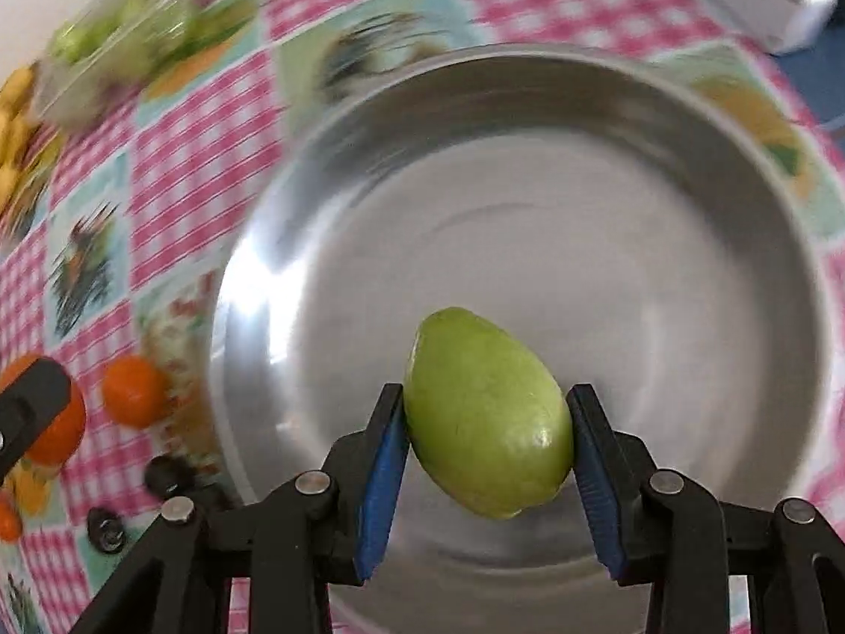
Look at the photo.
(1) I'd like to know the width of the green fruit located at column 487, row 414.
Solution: about 3.7 cm
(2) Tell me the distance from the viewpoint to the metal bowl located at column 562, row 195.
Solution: about 18.5 cm
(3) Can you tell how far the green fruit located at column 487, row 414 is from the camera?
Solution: about 9.7 cm
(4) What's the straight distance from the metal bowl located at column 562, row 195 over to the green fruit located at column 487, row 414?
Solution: about 11.3 cm
